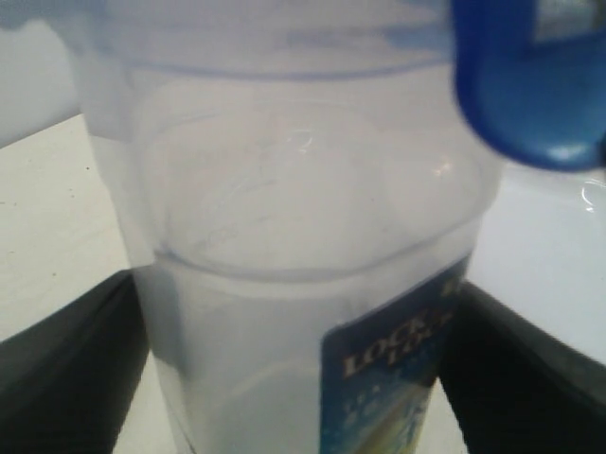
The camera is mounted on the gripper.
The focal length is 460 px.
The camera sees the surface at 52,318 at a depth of 88 millimeters.
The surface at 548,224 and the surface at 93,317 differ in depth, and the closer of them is the surface at 93,317.
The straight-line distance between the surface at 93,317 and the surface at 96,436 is 24 millimeters.
